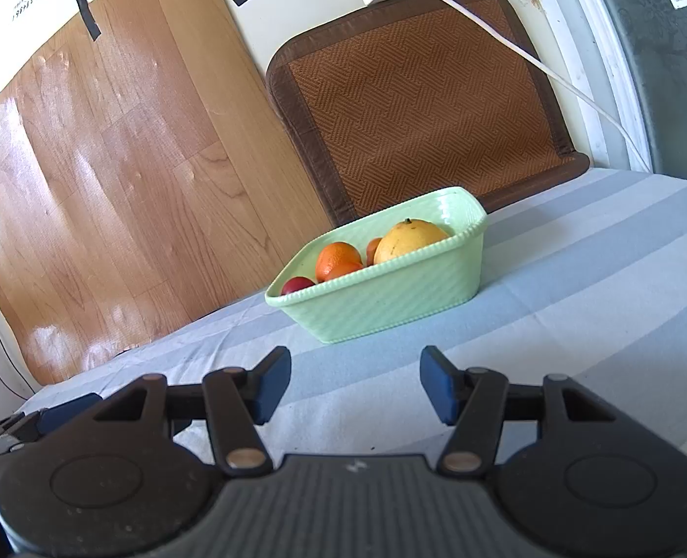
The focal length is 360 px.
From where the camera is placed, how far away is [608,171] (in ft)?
1.129

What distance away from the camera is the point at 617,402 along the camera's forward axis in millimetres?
112

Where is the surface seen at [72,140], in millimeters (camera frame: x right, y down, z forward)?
(-445, -221, 444)

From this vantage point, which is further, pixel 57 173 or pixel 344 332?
pixel 57 173

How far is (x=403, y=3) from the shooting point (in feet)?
1.227

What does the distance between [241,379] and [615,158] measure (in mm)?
602

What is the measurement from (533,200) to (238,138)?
0.384 m

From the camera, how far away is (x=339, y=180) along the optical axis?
47.1 cm

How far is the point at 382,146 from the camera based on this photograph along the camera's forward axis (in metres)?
0.455

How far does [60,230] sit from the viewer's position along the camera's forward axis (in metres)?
0.496

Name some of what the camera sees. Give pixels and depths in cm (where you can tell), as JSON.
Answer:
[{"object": "brown woven mat", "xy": [421, 95], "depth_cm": 43.0}, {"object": "white cable", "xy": [510, 45]}, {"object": "pale green basket", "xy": [387, 296], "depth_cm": 23.9}, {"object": "wood-grain board", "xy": [117, 149], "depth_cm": 45.7}, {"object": "large yellow fruit", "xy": [414, 240], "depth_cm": 24.0}, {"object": "small red fruit", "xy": [296, 285]}]

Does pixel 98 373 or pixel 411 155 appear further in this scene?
pixel 98 373

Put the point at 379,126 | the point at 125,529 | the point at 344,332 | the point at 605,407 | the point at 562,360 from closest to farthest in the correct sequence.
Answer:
the point at 125,529 → the point at 605,407 → the point at 562,360 → the point at 344,332 → the point at 379,126

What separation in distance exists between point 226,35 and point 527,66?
17.02 inches

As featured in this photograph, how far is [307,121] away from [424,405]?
383mm

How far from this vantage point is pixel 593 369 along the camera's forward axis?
136 mm

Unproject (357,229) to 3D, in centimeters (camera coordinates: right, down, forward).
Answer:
(1.5, -5.3, 38.9)

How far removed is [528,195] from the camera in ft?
1.325
